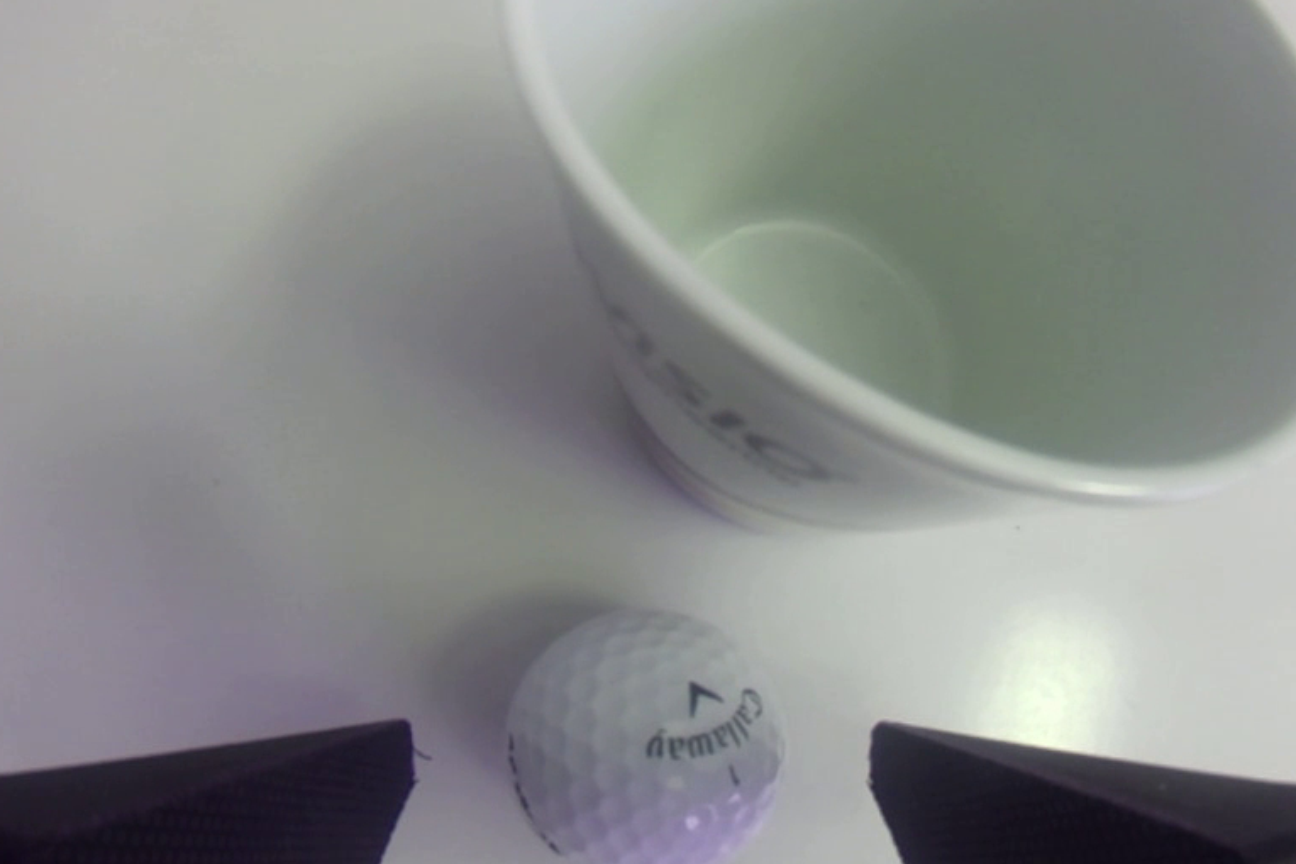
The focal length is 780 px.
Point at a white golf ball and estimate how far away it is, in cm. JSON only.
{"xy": [636, 727], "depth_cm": 9.7}
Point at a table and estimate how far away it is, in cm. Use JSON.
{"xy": [19, 393], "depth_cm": 14.2}
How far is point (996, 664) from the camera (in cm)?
14.1
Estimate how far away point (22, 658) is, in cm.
13.6
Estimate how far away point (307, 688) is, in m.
0.138
